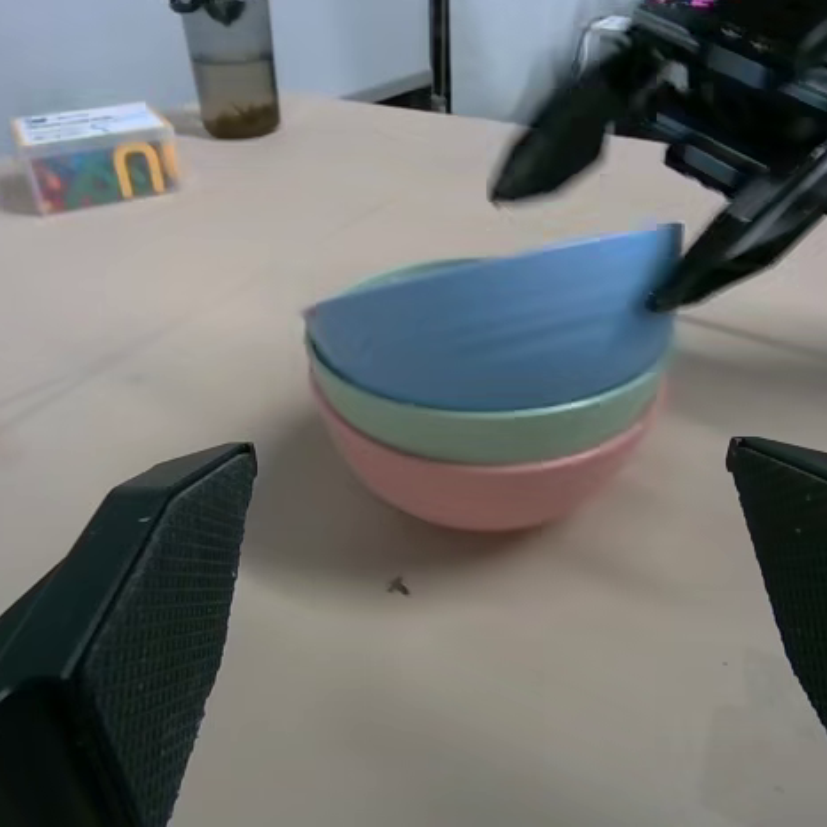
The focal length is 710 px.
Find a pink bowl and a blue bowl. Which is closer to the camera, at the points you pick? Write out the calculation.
Pink bowl: at (442, 494), depth ≈ 22.6 cm
Blue bowl: at (545, 329), depth ≈ 19.4 cm
Comparison: 19.4 < 22.6
Closer to the camera: blue bowl
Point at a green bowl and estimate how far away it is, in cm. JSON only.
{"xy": [568, 428], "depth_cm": 21.0}
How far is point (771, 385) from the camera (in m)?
0.333
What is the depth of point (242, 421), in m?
0.322
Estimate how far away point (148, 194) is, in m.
0.582
